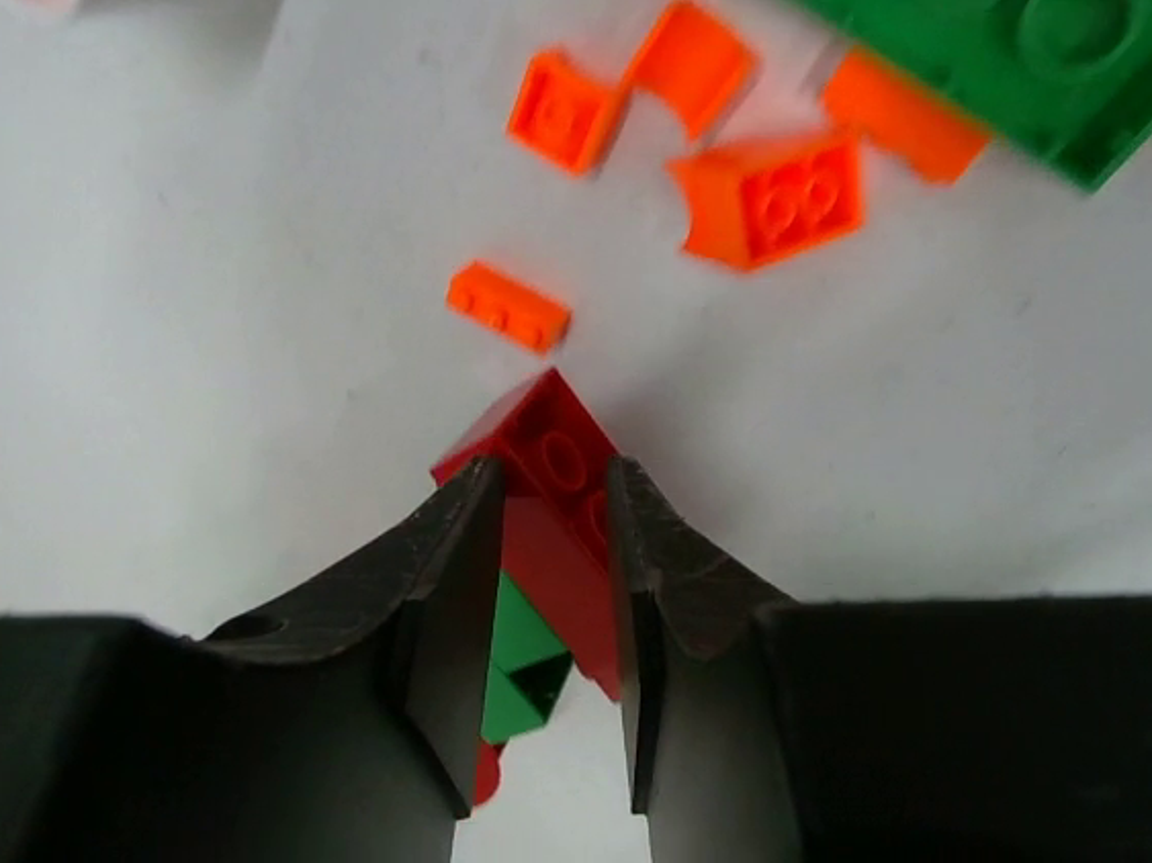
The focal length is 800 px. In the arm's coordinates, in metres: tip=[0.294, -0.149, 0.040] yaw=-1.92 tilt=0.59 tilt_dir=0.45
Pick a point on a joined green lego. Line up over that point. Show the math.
Joined green lego: at (1054, 5)
Going straight down, the gripper lands at: (556, 462)
Offset right in the picture ~ 0.066 m
Offset up in the picture ~ 0.079 m
Picture right, in the arm's axes = (cos(yaw), sin(yaw)) = (cos(-1.92), sin(-1.92)) = (-0.342, -0.940)
Picture up, in the arm's axes = (-sin(yaw), cos(yaw)) = (0.940, -0.342)
Move = offset right * picture right + offset up * picture up = 0.066 * (-0.342, -0.940) + 0.079 * (0.940, -0.342) = (0.052, -0.089) m
New position = tip + move = (0.294, -0.149) + (0.052, -0.089) = (0.346, -0.238) m
Length of the move = sqrt(0.052**2 + (-0.089)**2) = 0.103 m
Lined up before the move (within 0.02 m)? 0.103 >= 0.02, so no
